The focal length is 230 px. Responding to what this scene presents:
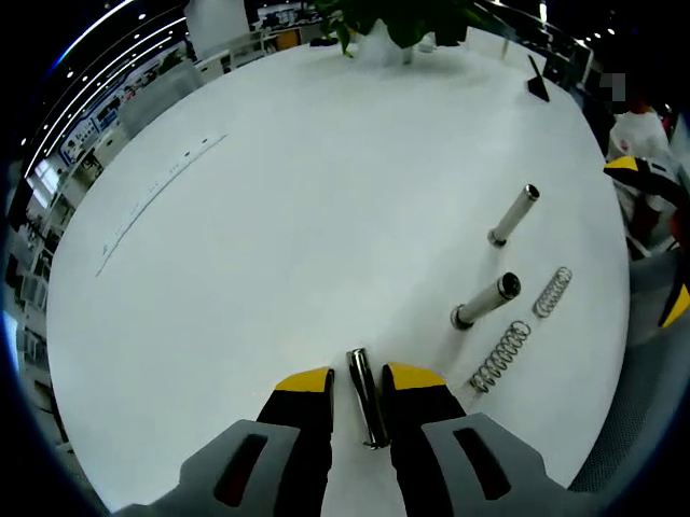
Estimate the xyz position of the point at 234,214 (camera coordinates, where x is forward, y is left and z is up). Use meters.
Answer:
(0.184, 0.109, 0.043)

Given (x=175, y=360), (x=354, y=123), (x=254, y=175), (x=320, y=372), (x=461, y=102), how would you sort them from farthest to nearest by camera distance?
(x=461, y=102) > (x=354, y=123) > (x=254, y=175) > (x=175, y=360) > (x=320, y=372)

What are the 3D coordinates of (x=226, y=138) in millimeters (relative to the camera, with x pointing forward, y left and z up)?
(254, 182, 176)

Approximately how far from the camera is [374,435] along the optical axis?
10.0 cm

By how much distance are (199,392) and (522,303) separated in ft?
0.803

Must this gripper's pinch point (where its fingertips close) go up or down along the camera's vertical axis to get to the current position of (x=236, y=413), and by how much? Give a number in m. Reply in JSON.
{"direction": "down", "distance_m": 0.041}

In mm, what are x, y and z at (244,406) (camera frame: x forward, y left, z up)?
(114, 72, -94)

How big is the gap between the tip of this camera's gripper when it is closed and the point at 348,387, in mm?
18

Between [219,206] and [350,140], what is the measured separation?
0.502 ft

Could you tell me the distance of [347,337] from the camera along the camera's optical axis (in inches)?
5.29

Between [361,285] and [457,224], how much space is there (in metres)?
0.092

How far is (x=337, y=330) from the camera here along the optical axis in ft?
0.449

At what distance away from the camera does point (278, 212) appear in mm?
181

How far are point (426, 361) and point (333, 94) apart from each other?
1.235ft

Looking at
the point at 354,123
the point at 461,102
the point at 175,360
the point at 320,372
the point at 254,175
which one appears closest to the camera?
the point at 320,372

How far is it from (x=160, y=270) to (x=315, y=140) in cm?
21.4

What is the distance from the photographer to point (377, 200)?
0.181 meters

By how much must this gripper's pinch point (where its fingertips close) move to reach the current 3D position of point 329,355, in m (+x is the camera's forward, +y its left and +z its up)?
(0.014, 0.019, 0.002)

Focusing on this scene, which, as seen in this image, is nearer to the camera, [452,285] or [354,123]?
[452,285]

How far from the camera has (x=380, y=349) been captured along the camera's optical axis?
13.0 cm

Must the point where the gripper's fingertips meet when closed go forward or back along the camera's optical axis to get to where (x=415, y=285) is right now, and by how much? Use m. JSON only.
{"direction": "forward", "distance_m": 0.032}

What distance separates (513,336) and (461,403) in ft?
0.192

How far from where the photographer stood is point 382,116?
0.248 metres

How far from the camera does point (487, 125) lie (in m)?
0.247

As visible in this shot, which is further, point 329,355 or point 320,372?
point 329,355

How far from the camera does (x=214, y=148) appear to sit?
24.7 centimetres
